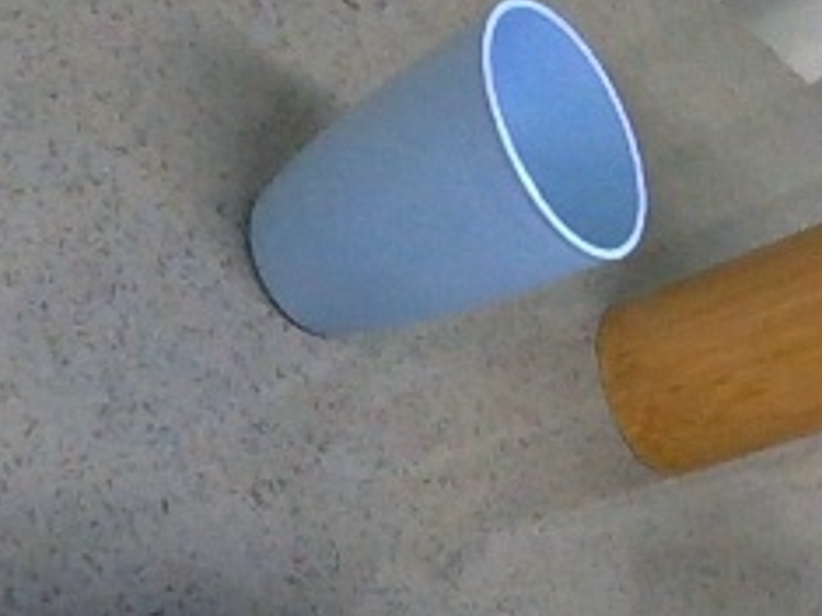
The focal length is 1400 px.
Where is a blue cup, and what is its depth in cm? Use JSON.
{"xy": [477, 180], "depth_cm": 36.1}
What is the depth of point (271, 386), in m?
0.42
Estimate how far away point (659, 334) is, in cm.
57.3
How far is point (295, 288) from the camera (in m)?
0.42
